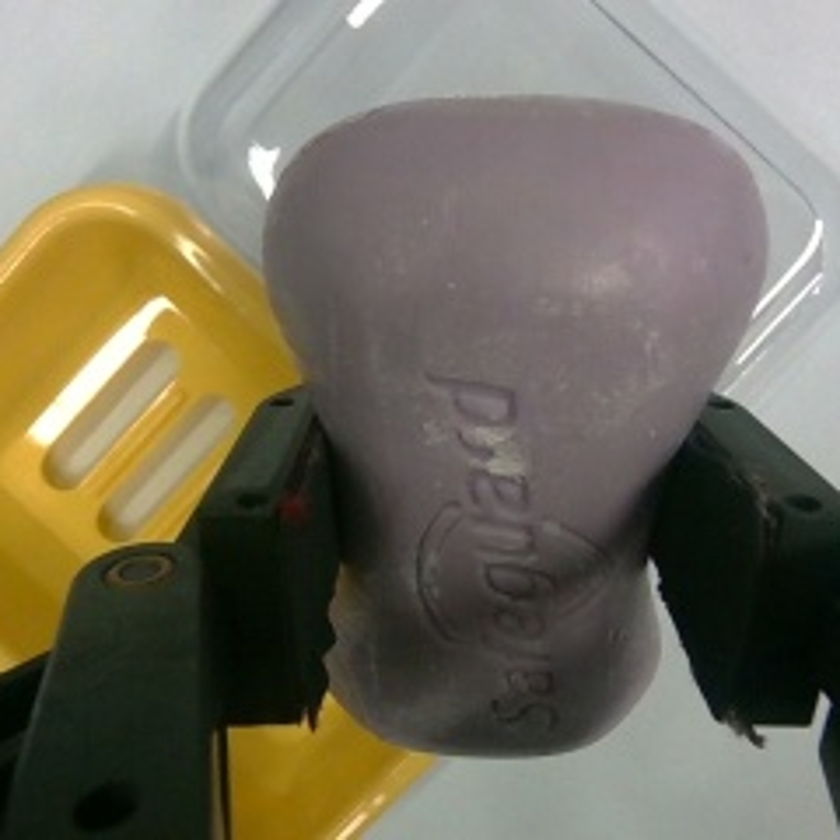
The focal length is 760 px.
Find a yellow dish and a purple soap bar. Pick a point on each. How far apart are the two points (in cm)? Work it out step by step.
Yellow dish: pixel (43, 432), depth: about 17.3 cm
Purple soap bar: pixel (512, 239), depth: about 6.5 cm
Offset in the image plane: about 9.6 cm
Depth offset = 17.3 - 6.5 = 10.8 cm
Distance = sqrt(offset in the image plane^2 + depth offset^2) = sqrt(9.6^2 + 10.8^2) = 14.4 cm
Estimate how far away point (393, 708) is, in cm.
9.1
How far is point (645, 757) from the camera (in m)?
0.18
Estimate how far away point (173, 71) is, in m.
0.17
